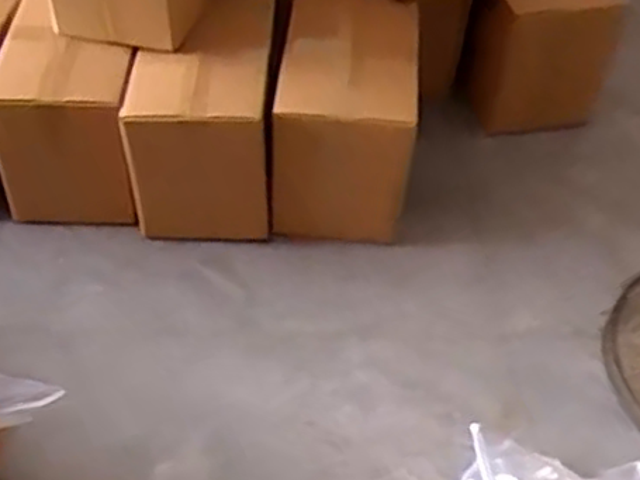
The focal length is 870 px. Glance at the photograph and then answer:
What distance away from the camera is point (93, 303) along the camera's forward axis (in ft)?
4.11

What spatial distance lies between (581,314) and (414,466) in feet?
1.11

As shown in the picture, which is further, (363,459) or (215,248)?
(215,248)

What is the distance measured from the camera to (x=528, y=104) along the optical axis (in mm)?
1413

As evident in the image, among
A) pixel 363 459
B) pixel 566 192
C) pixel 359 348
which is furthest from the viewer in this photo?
pixel 566 192

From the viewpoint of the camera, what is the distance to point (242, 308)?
4.168 ft

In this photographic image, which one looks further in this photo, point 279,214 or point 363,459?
point 279,214

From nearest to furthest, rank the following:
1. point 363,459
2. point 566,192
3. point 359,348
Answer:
point 363,459
point 359,348
point 566,192

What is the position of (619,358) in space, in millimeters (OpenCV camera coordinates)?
(393, 156, 1186)

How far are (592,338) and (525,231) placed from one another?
35.1cm

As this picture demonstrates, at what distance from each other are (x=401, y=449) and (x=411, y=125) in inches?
17.18

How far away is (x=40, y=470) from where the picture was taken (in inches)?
42.01

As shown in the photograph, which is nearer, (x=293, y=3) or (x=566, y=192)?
(x=293, y=3)

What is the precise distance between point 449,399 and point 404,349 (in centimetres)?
9.9

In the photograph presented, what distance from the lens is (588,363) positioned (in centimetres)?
119.9

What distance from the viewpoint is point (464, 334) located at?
123.3cm

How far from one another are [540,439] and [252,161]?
1.762ft

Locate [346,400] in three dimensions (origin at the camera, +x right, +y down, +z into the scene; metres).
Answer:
(0.035, 0.216, 1.181)

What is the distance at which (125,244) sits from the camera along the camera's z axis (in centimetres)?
133.7

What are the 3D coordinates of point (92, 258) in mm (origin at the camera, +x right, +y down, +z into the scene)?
(-346, 28, 1306)

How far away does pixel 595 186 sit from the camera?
5.002 feet

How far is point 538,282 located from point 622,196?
33.9cm

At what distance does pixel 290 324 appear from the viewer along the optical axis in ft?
4.13
